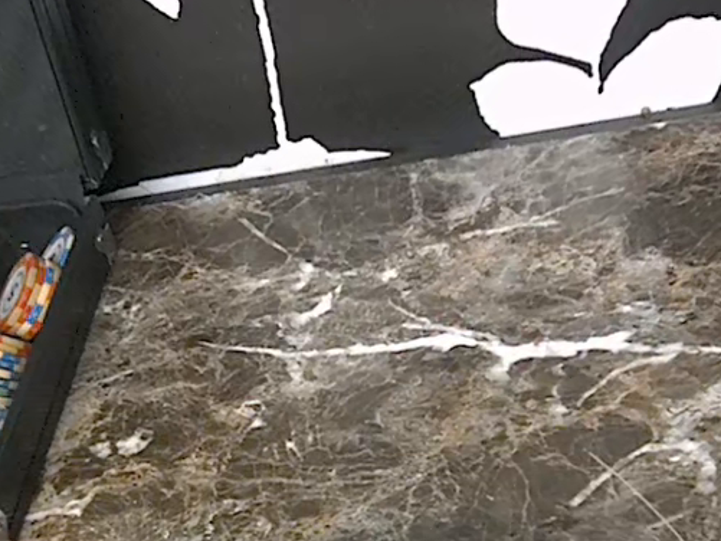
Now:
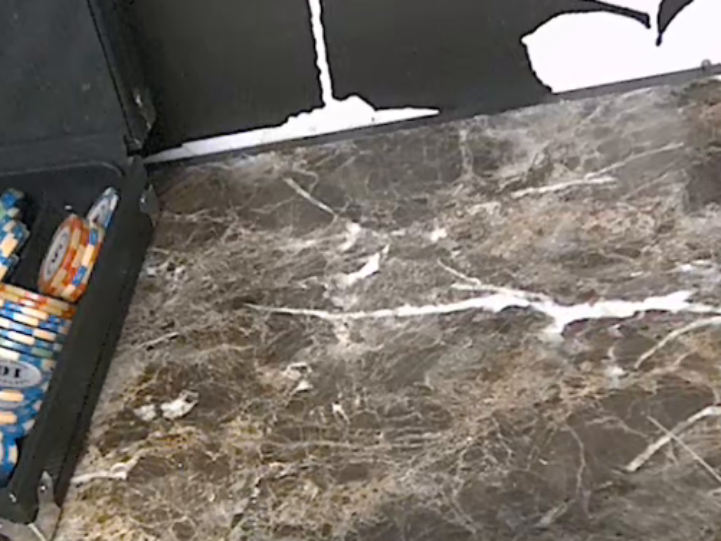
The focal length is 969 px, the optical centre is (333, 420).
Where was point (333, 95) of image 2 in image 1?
[287, 137]
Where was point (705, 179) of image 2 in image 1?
[644, 223]
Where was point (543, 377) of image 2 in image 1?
[490, 415]
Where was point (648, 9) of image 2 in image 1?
[590, 58]
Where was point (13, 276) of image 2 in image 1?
out of view
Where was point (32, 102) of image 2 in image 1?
out of view
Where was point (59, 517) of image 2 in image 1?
out of view
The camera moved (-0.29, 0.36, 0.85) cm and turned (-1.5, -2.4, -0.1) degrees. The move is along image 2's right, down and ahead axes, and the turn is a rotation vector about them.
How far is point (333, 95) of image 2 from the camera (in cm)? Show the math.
Same point in image 1: (287, 137)
Lens distortion: small, but non-square pixels can throw off triangulation
Depth ~ 53.3 cm
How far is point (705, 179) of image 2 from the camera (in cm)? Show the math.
Same point in image 1: (644, 223)
Lens distortion: small, but non-square pixels can throw off triangulation
Depth ~ 43.3 cm
